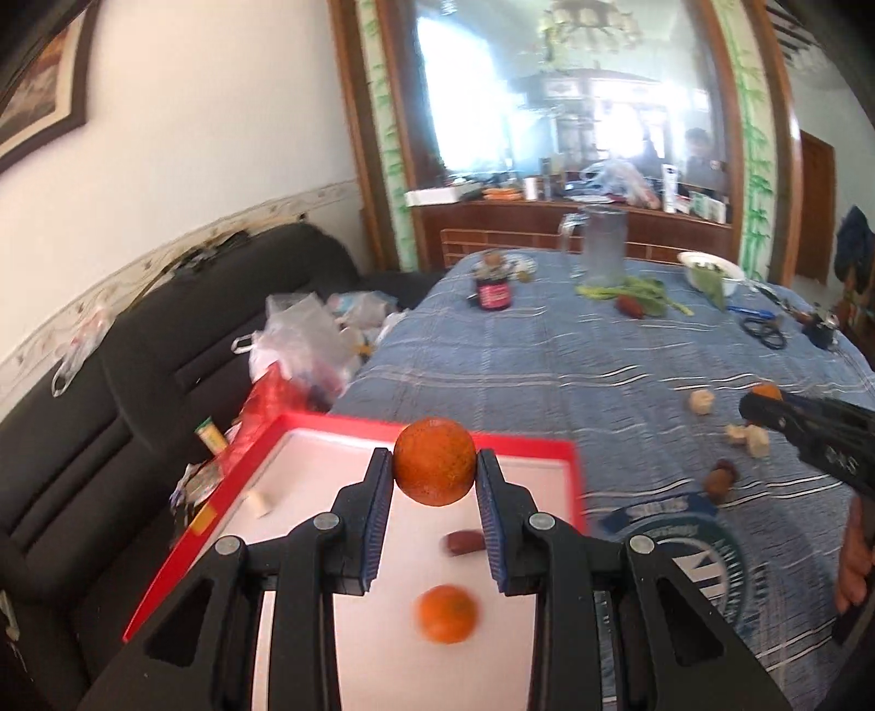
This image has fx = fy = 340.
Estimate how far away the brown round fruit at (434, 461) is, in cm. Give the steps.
Real span: about 3.1 cm
Endpoints: (434, 418), (434, 506)
Span in the image = 506 - 418 = 88 px
Depth = focal length * real span / span in the image = 340 * 3.1 / 88 = 12.0 cm
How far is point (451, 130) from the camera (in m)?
1.19
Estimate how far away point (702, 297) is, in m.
0.46
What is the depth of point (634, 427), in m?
0.27
